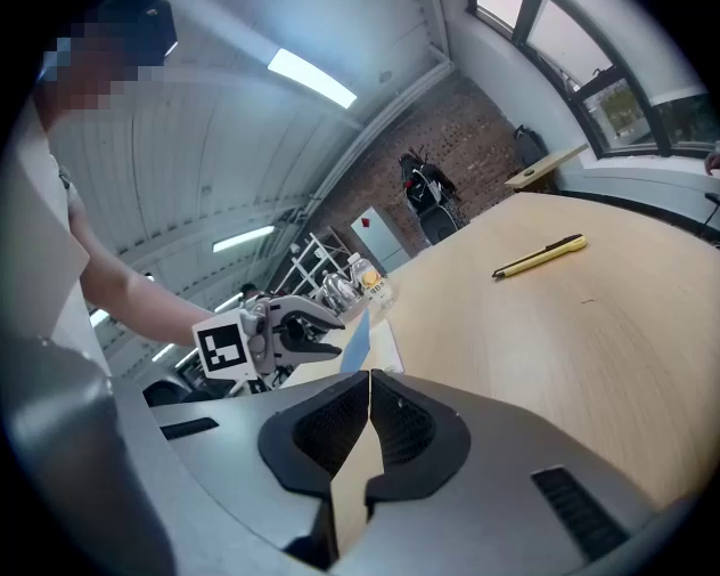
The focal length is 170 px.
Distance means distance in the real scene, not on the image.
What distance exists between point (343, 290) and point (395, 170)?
9.298 feet

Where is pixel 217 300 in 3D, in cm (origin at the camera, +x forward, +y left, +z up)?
(383.8, 378.6, -32.2)

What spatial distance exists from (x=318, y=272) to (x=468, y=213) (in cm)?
315.9

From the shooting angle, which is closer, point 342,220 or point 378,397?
point 378,397

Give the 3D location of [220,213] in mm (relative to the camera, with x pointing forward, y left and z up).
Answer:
(2108, 2124, 1123)

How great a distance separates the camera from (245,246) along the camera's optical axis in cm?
333.2

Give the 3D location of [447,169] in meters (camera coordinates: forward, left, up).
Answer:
(2.215, -1.353, 1.875)

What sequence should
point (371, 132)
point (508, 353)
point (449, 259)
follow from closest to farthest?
point (508, 353) < point (449, 259) < point (371, 132)

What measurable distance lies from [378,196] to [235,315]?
10.705 ft

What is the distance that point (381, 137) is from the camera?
2384 mm

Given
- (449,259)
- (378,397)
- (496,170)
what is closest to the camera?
(378,397)

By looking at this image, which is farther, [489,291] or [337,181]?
[337,181]

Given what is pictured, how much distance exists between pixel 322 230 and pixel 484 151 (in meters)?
3.400

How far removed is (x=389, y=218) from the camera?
2867 millimetres

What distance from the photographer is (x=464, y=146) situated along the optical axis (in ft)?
6.311

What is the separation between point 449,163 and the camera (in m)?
2.155

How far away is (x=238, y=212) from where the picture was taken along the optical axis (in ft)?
7.667

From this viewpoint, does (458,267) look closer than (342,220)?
Yes

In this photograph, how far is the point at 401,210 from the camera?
2865mm

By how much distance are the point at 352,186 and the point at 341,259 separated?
149.6cm

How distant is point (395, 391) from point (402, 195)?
3.225 m

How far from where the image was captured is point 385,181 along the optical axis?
9.025ft

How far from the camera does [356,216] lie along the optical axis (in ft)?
10.767
